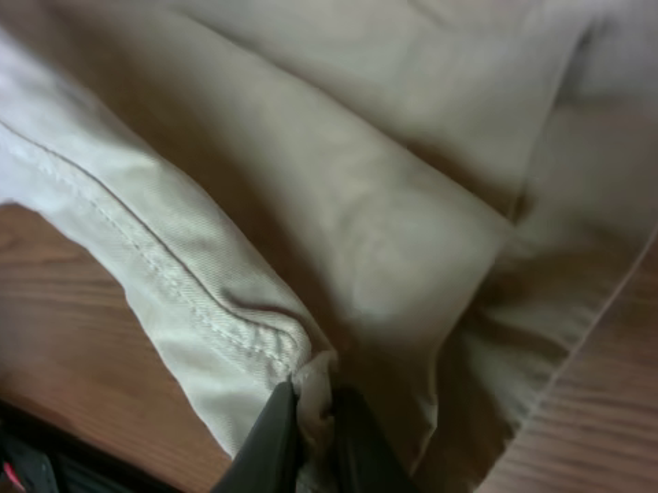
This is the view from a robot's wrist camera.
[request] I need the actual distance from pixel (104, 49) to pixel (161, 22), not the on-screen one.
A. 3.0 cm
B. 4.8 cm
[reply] A.
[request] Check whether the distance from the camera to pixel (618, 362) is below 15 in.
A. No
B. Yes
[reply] B.
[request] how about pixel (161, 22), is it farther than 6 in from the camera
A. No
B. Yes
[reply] B.
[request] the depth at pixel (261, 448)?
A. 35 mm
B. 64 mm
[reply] B.
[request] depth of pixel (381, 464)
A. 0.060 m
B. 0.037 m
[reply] A.
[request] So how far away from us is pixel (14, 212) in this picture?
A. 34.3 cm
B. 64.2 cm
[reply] A.
